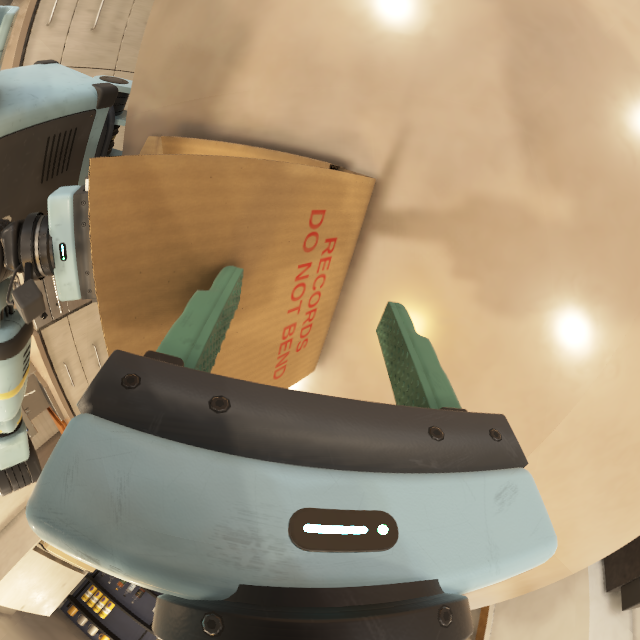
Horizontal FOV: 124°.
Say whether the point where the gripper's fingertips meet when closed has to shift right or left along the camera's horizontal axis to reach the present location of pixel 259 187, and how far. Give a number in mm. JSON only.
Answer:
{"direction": "left", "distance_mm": 26}

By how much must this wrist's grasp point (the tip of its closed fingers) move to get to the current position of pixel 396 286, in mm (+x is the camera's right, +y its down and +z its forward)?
(68, -19, 93)

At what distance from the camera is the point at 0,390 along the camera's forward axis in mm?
170

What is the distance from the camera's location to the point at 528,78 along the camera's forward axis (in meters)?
0.129

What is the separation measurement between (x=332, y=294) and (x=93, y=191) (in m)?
0.199

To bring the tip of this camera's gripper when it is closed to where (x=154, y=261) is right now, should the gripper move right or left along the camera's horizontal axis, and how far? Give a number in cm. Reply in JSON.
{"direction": "left", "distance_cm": 6.4}

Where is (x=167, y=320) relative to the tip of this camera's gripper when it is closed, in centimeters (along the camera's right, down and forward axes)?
(-6.9, 1.0, -2.5)

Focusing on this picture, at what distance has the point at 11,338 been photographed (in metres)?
0.182

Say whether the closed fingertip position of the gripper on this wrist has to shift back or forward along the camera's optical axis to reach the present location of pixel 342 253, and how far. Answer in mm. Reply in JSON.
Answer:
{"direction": "forward", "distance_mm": 74}

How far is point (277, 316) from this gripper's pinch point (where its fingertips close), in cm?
5.6

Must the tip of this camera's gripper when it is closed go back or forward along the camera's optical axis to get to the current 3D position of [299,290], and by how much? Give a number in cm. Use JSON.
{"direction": "forward", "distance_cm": 5.4}

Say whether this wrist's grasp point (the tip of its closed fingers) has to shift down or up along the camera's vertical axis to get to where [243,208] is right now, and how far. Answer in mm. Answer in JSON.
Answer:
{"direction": "up", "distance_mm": 43}

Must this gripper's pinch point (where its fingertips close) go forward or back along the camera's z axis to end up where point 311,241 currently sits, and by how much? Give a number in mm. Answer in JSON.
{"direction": "forward", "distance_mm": 34}

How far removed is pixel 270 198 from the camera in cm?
14.0

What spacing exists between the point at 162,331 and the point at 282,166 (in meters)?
0.099

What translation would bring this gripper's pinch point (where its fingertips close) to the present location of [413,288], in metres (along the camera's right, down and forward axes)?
(0.082, -0.017, 0.088)

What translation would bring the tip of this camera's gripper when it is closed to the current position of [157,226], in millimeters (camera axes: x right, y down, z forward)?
(-60, -27, -52)

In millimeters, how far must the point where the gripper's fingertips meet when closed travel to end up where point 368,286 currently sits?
114

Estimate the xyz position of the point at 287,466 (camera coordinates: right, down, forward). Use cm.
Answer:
(-0.6, 2.7, 5.0)
